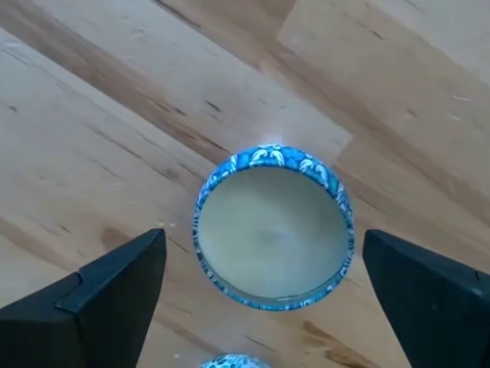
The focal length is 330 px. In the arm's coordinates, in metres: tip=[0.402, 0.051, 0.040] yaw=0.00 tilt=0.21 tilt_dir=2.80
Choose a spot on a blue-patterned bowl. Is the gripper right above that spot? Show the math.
Blue-patterned bowl: pixel (280, 156)
Spot straight below the gripper: (283, 196)
Offset right in the picture ≈ 0.000 m
Offset up in the picture ≈ 0.025 m
Picture right, in the arm's axes = (cos(yaw), sin(yaw)) = (cos(0.00), sin(0.00)) = (1.000, 0.000)
Picture up, in the arm's axes = (-sin(yaw), cos(yaw)) = (0.000, 1.000)
Move = offset right * picture right + offset up * picture up = 0.000 * (1.000, 0.000) + 0.025 * (0.000, 1.000) = (0.000, 0.025) m
Target = tip + move = (0.402, 0.051) + (0.000, 0.025) = (0.402, 0.076) m
Length of the move = sqrt(0.000^2 + 0.025^2) = 0.025 m
Lined up (within 0.02 m)? 0.025 >= 0.02, so no
